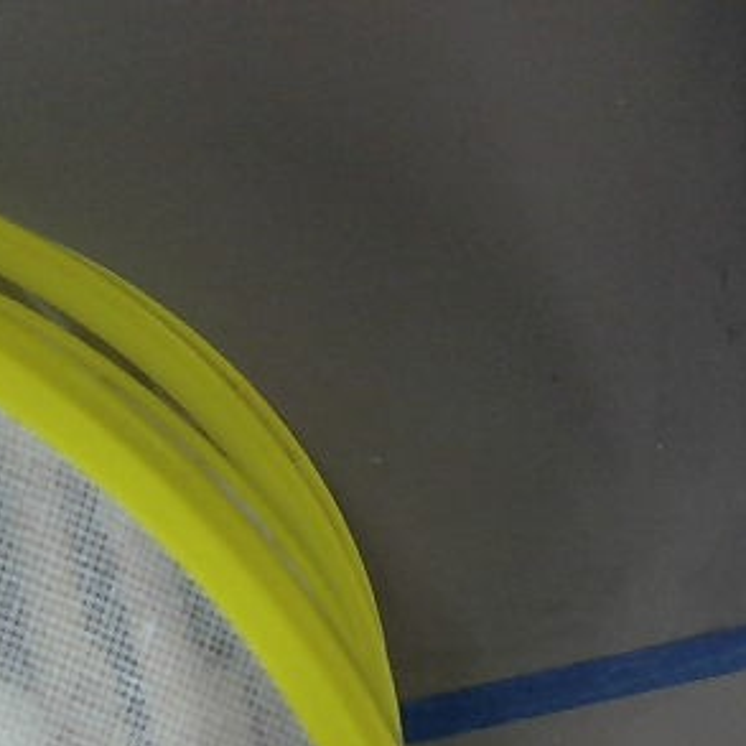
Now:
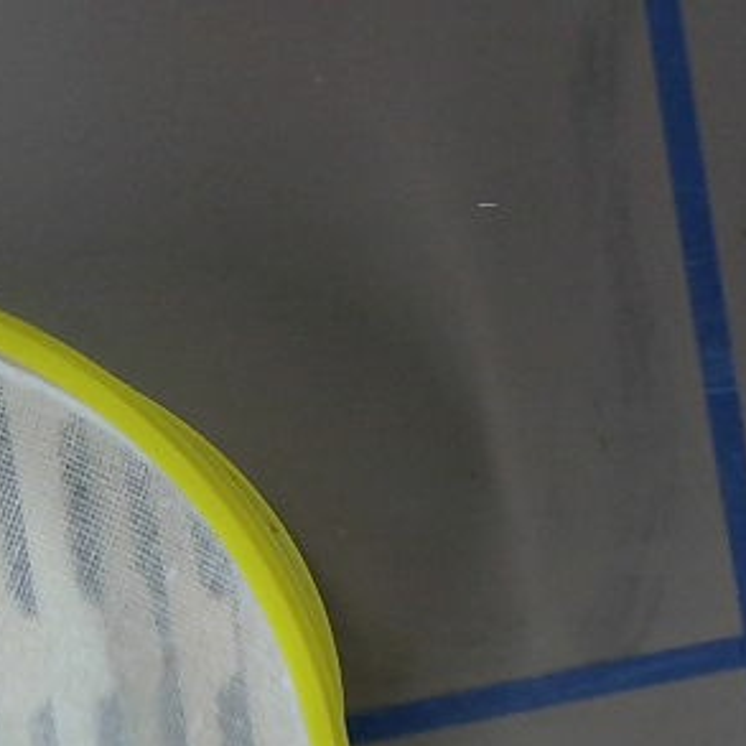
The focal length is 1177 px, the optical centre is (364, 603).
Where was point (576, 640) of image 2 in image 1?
[688, 602]
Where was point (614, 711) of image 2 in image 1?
[735, 694]
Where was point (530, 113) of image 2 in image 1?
out of view
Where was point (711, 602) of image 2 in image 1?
out of view
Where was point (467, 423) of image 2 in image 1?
[547, 308]
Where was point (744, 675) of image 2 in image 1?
out of view
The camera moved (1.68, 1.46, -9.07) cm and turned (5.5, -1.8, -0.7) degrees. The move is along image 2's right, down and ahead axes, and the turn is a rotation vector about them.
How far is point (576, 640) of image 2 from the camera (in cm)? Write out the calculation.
Match in image 1: (688, 602)
Lens distortion: small
Without the rotation = (688, 602) rotated by (-5.5, 1.8, 0.7) degrees = (729, 720)
Shift in x = 729 - 576 = 153 px
Pixels from centre = 729 - 364 = 365 px
Depth = (focal length * move right - pixels from centre * move ahead) / shift = (1177 * 1.68 - 365 * (-9.07)) / 153 = (1977.36 - (-3310.55)) / 153 = 5287.91 / 153 = 34.6 cm
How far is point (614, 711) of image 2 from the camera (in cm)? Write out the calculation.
Match in image 1: (735, 694)
Lens distortion: small
Without the rotation = (735, 694) rotated by (-5.5, 1.8, 0.7) degrees = (779, 815)
Shift in x = 779 - 614 = 165 px
Pixels from centre = 779 - 364 = 415 px
Depth = (focal length * move right - pixels from centre * move ahead) / shift = (1177 * 1.68 - 415 * (-9.07)) / 165 = (1977.36 - (-3764.05)) / 165 = 5741.41 / 165 = 34.8 cm
